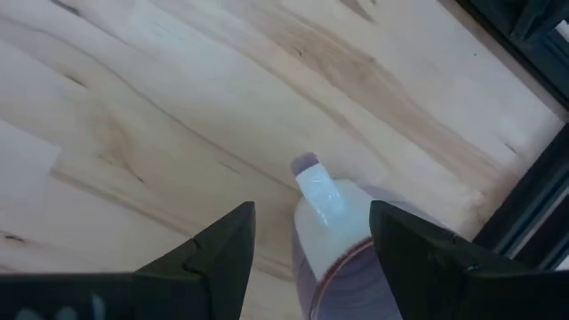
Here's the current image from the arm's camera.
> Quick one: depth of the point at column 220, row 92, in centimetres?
From the viewpoint of this photo, the point at column 220, row 92 is 19.3 centimetres away.
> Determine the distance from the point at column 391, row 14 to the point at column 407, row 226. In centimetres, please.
The Euclidean distance from the point at column 391, row 14 to the point at column 407, row 226 measures 17.2 centimetres.
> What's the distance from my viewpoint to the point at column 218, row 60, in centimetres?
The depth of the point at column 218, row 60 is 18.7 centimetres.
